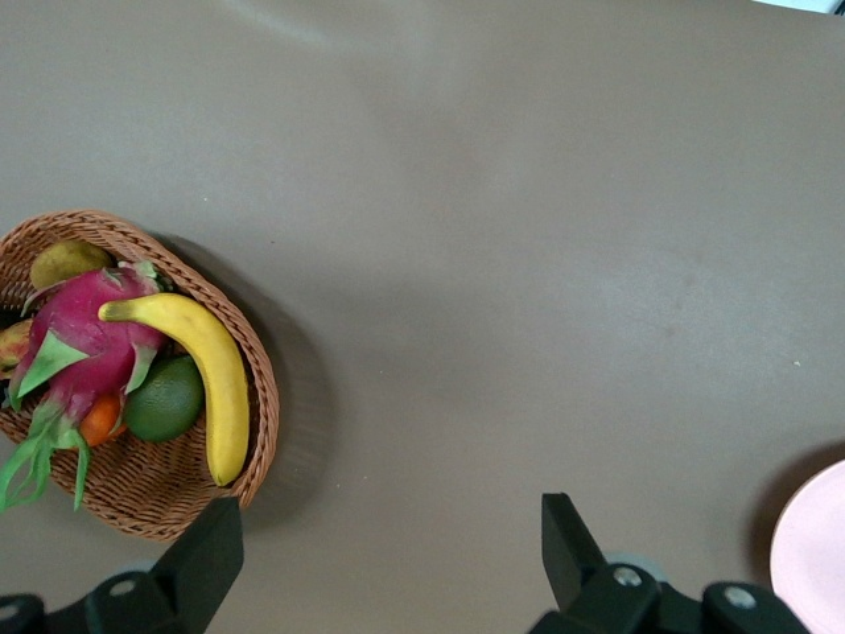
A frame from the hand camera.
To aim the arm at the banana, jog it 20 cm to the left and 3 cm up.
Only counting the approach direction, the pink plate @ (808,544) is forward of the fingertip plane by 24 cm.
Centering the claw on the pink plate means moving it 33 cm to the right and 16 cm down.
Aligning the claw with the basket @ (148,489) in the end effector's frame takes 26 cm to the left and 14 cm down.
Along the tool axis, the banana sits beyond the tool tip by 27 cm.
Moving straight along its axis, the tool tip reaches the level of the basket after 32 cm.
